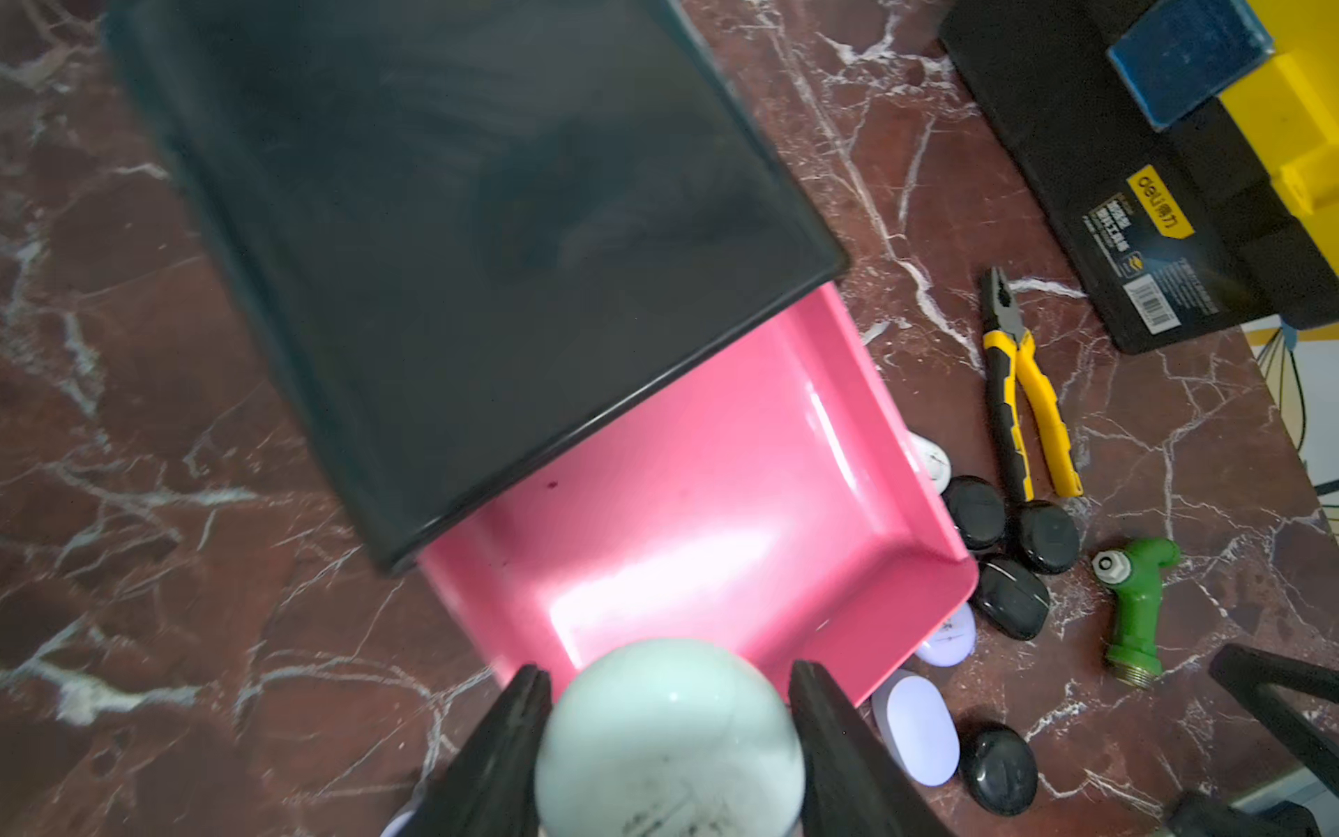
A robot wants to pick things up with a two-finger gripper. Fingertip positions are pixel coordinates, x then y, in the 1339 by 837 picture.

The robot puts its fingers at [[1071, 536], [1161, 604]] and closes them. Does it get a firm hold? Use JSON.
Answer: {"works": true}

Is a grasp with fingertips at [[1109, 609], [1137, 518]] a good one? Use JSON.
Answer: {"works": false, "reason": "finger_hits_object"}

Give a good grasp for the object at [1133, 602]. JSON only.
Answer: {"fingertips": [[1082, 540], [1165, 584]]}

